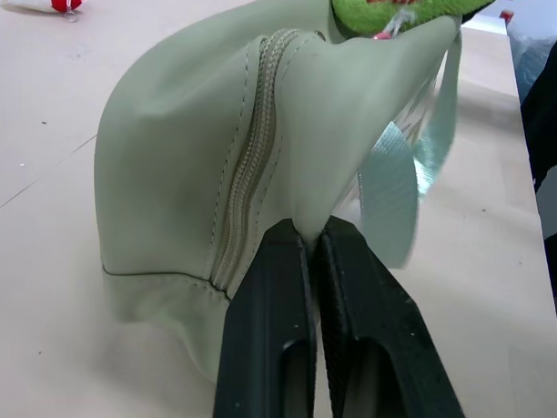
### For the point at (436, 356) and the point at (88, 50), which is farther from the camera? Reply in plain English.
The point at (88, 50) is more distant.

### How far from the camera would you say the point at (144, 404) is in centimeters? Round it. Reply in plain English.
Close to 17 cm.

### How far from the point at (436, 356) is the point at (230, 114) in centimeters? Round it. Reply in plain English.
Somewhere around 8 cm.

